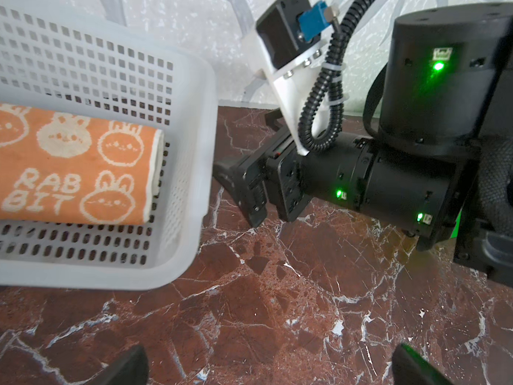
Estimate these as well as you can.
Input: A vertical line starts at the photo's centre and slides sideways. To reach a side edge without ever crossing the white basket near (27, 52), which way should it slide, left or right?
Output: right
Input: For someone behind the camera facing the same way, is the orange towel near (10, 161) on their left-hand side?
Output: yes
